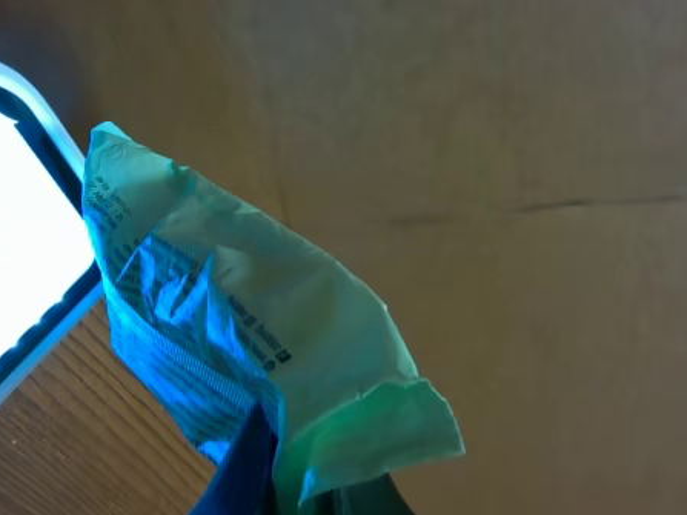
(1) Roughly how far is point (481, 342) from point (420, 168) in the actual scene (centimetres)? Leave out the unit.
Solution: 12.0
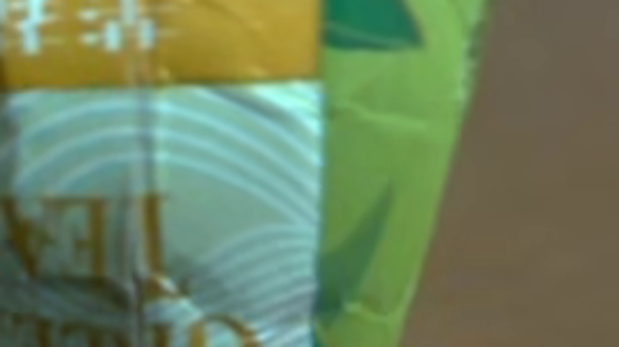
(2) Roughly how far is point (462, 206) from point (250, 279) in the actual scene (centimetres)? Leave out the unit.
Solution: 35.5
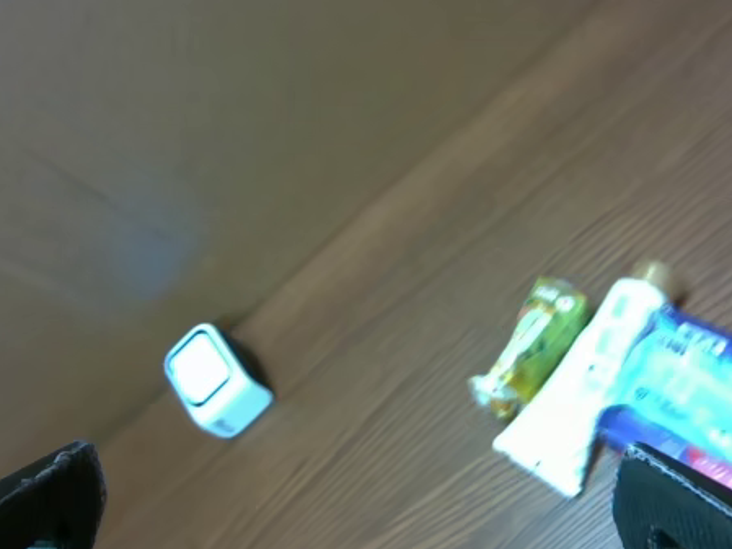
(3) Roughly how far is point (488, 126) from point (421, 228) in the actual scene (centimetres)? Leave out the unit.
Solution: 16.6
